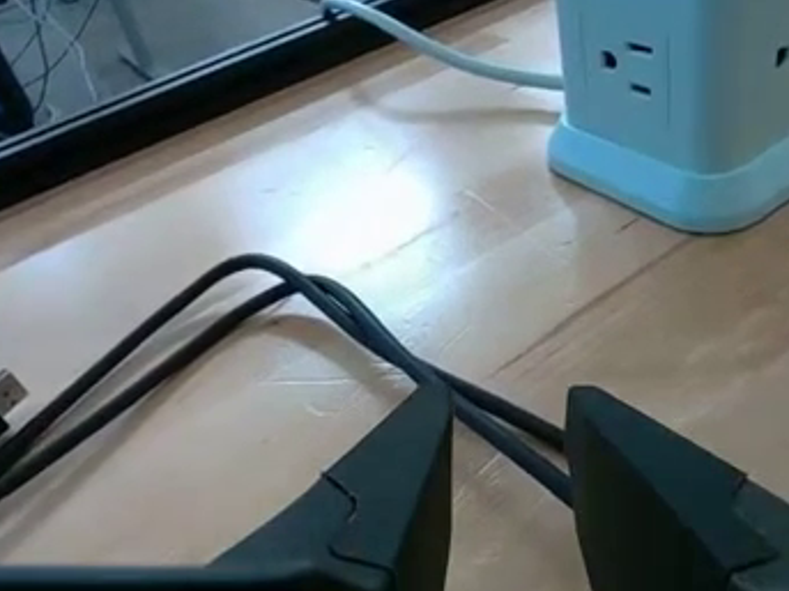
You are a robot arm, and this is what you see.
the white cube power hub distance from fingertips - 131 millimeters
